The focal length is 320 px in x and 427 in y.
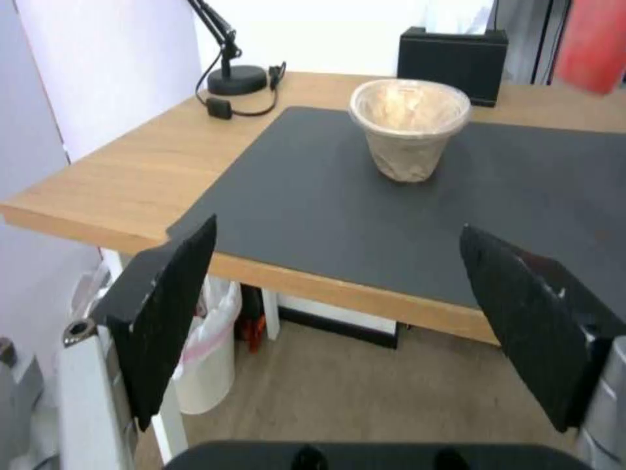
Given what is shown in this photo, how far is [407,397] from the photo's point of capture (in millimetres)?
1074

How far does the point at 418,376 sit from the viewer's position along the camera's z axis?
44.43 inches

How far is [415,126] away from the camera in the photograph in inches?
18.53

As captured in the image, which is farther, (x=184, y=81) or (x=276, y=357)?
(x=276, y=357)

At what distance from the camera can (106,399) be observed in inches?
2.61

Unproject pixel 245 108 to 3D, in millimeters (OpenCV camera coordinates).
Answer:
(-143, -208, 679)

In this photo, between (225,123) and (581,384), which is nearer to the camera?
(581,384)

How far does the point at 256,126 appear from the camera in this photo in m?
0.59

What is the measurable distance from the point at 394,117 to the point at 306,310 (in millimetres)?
904

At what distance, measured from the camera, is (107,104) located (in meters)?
0.90

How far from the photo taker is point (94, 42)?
831 mm

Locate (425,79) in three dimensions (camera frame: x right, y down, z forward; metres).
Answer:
(0.236, -0.246, 0.656)

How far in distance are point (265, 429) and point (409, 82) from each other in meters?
0.87

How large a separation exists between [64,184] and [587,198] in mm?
702

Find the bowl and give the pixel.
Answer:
[410, 127]

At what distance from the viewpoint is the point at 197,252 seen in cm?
11.5

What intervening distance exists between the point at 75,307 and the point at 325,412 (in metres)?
0.79

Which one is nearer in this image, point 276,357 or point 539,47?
point 276,357
